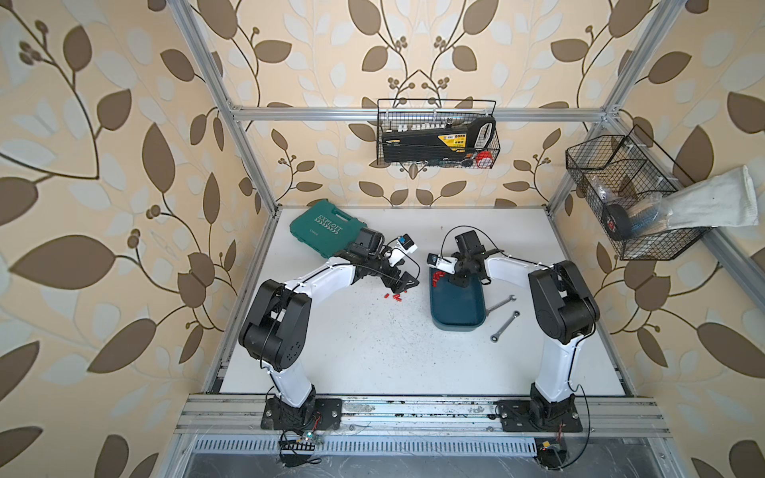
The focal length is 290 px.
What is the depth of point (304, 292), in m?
0.513
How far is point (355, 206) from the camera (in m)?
1.270
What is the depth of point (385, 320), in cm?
92.5
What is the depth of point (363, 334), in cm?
89.8
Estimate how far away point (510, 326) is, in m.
0.907
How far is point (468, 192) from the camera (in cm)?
120.8
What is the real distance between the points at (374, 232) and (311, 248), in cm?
41.7
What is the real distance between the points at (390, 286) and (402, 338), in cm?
19.3
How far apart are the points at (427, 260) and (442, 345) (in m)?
0.258
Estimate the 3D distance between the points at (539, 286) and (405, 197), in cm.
77.6
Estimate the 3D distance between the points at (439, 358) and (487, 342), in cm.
15.2
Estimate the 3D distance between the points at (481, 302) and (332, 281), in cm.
50.0
